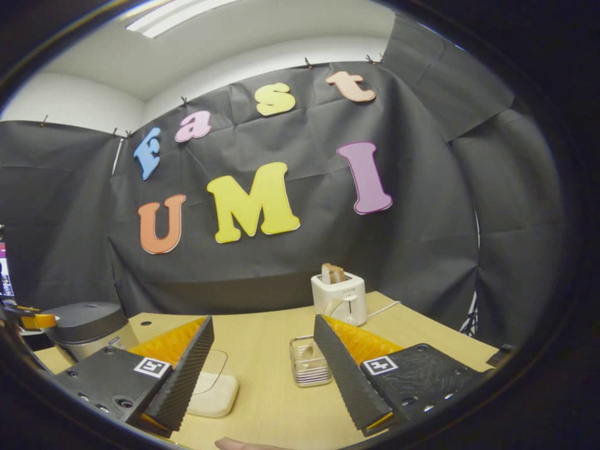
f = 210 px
Operator: What's the distance to the toaster @ (x=340, y=297) from the camera position? (Unit: meters)
Robot: 0.49
Operator: Depth to the surface at (x=114, y=244), please. (Unit: meters)
Robot: 0.77
Operator: Give me the range from the camera to the surface at (x=340, y=144). (Unit: meters)
Robot: 0.76
